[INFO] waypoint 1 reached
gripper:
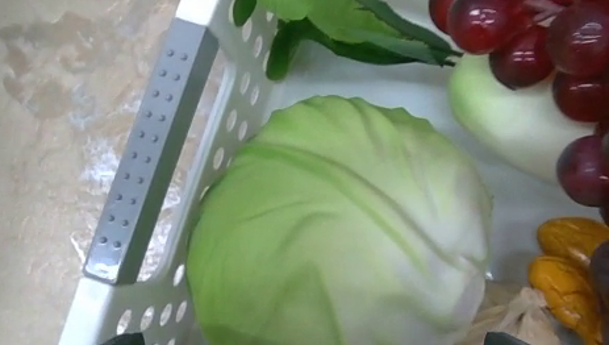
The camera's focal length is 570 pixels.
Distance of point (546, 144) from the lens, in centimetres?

roughly 18.8 cm

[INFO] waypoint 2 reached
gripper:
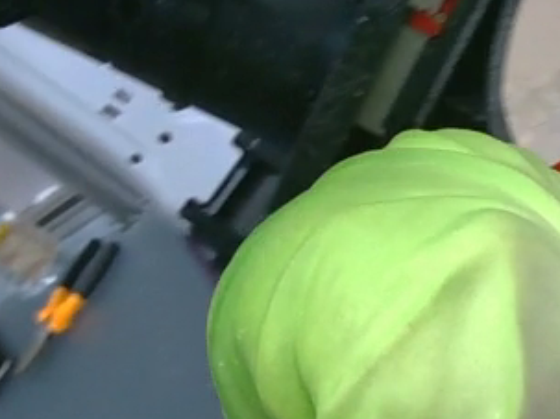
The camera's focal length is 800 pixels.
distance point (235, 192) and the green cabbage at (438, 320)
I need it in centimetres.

roughly 33.1 cm

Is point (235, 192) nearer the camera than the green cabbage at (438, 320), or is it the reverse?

the green cabbage at (438, 320)

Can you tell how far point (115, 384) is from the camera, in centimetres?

roughly 67.7 cm

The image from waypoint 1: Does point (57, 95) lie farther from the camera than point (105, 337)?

yes

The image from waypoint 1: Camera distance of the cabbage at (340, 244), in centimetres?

roughly 14.8 cm

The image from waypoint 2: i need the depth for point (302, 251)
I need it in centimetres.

roughly 13.6 cm

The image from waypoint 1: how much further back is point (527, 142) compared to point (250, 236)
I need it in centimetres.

roughly 3.4 cm

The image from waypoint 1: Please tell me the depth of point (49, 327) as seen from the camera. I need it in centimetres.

roughly 24.4 cm

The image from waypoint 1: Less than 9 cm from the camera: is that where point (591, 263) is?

no

